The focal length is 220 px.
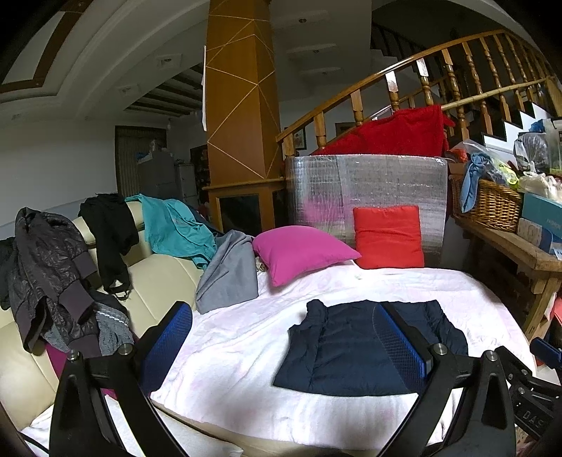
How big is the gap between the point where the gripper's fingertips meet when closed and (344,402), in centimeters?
41.9

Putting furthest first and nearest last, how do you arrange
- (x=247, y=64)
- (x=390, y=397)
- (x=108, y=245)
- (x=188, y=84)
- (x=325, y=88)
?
(x=325, y=88), (x=188, y=84), (x=247, y=64), (x=108, y=245), (x=390, y=397)

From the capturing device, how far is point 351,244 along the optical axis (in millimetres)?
1322

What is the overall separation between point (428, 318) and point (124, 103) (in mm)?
4869

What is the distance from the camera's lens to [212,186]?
125.6cm

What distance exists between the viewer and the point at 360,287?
0.832m

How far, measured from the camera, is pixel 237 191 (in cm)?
122.4

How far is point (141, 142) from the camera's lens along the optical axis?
152.55 inches

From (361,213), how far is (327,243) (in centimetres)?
43.9

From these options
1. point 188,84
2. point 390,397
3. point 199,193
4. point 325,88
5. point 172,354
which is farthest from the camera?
point 199,193

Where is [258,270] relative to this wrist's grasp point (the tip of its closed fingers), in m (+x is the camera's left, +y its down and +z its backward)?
(0.099, 0.101, -0.846)

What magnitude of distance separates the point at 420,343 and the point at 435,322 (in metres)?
0.579

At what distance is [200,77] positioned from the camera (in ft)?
9.294

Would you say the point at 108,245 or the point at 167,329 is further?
the point at 108,245

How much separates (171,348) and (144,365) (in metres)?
0.023

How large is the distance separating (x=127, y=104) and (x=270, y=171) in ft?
12.864

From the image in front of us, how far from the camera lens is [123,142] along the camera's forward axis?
11.090ft

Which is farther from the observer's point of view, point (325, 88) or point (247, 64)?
point (325, 88)

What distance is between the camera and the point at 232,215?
1328 millimetres

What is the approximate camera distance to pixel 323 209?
4.327ft

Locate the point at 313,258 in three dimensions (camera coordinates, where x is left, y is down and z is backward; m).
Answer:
(-0.129, 0.070, -0.847)

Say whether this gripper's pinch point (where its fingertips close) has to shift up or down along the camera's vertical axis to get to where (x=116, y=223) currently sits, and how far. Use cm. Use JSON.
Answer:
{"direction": "up", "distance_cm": 9.8}

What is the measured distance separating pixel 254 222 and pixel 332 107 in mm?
899

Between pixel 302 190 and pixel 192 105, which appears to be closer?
pixel 302 190

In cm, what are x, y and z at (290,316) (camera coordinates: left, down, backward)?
(-3.3, 25.8, -70.2)

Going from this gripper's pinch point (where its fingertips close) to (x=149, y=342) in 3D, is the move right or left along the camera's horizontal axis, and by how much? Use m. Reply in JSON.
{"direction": "left", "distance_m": 0.057}

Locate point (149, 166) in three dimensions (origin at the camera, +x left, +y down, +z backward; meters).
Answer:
(2.809, -1.592, -3.793)
